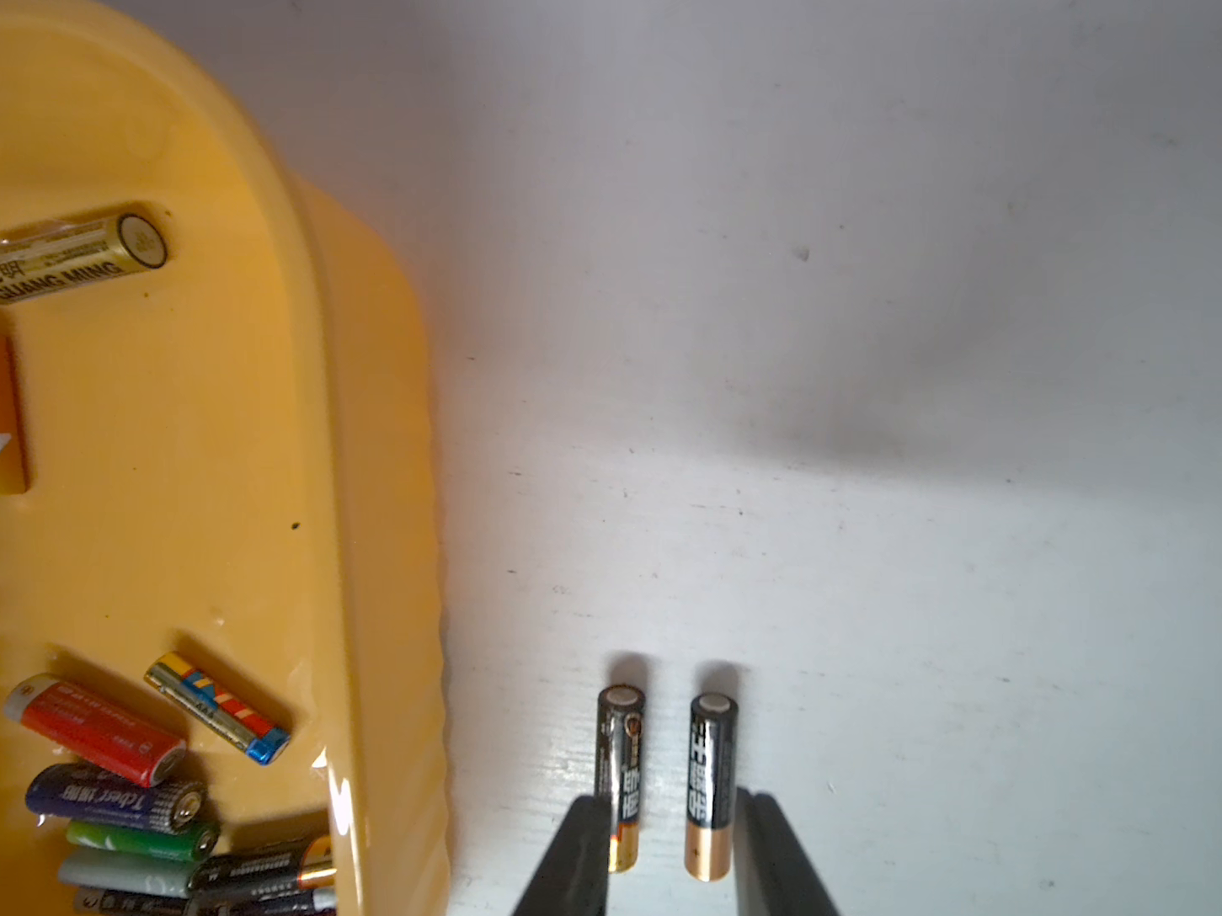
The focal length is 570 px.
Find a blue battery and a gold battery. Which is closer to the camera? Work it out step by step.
Blue battery: at (72, 790), depth ≈ 16.9 cm
Gold battery: at (111, 247), depth ≈ 14.5 cm
Compare the depths: 14.5 < 16.9
Answer: gold battery
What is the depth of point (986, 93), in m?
0.14
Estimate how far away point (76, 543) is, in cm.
17.0
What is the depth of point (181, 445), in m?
0.16
